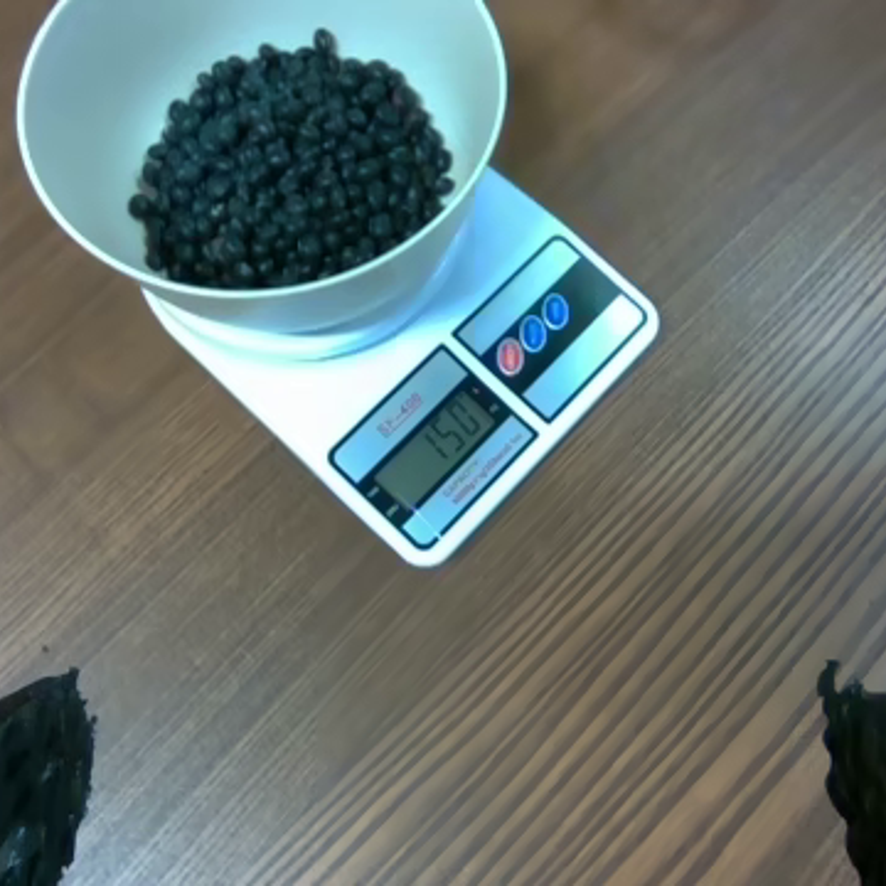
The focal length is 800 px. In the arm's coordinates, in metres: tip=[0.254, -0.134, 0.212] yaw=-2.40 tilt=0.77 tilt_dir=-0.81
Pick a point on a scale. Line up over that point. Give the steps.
Scale: pixel (306, 397)
Where the gripper would land: (482, 712)
Offset right in the image ≈ -0.072 m
Offset up in the image ≈ 0.120 m
Image right, in the arm's axes = (cos(yaw), sin(yaw)) = (cos(-2.40), sin(-2.40)) = (-0.737, -0.675)
Image up, in the arm's axes = (-sin(yaw), cos(yaw)) = (0.675, -0.737)
Move = offset right × image right + offset up × image up = -0.072 × (-0.737, -0.675) + 0.120 × (0.675, -0.737) = (0.134, -0.040) m
New position = tip + move = (0.254, -0.134) + (0.134, -0.040) = (0.388, -0.174) m
Distance to move = √(0.134² + (-0.040)²) = 0.140 m
Lined up before the move (within 0.02 m)? 0.140 ≥ 0.02, so no
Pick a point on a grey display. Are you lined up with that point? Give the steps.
Grey display: pixel (431, 439)
Where the gripper would land: (482, 712)
Offset right in the image ≈ -0.021 m
Offset up in the image ≈ 0.105 m
Image right, in the arm's axes = (cos(yaw), sin(yaw)) = (cos(-2.40), sin(-2.40)) = (-0.737, -0.675)
Image up, in the arm's axes = (-sin(yaw), cos(yaw)) = (0.675, -0.737)
Move = offset right × image right + offset up × image up = -0.021 × (-0.737, -0.675) + 0.105 × (0.675, -0.737) = (0.086, -0.063) m
New position = tip + move = (0.254, -0.134) + (0.086, -0.063) = (0.340, -0.197) m
Distance to move = √(0.086² + (-0.063)²) = 0.107 m
Lined up (within 0.02 m)? 0.107 ≥ 0.02, so no
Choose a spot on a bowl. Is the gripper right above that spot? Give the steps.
Bowl: pixel (84, 124)
Where the gripper would land: (482, 712)
Offset right in the image ≈ -0.150 m
Offset up in the image ≈ 0.208 m
Image right, in the arm's axes = (cos(yaw), sin(yaw)) = (cos(-2.40), sin(-2.40)) = (-0.737, -0.675)
Image up, in the arm's axes = (-sin(yaw), cos(yaw)) = (0.675, -0.737)
Move = offset right × image right + offset up × image up = -0.150 × (-0.737, -0.675) + 0.208 × (0.675, -0.737) = (0.251, -0.052) m
New position = tip + move = (0.254, -0.134) + (0.251, -0.052) = (0.505, -0.186) m
Distance to move = √(0.251² + (-0.052)²) = 0.256 m
Lined up (within 0.02 m)? 0.256 ≥ 0.02, so no
